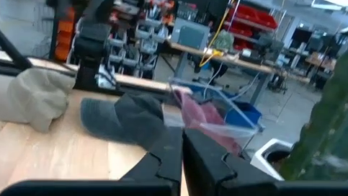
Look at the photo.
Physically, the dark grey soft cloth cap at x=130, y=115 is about 18.1 centimeters in length.
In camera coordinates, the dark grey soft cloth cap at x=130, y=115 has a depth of 48.2 centimeters.
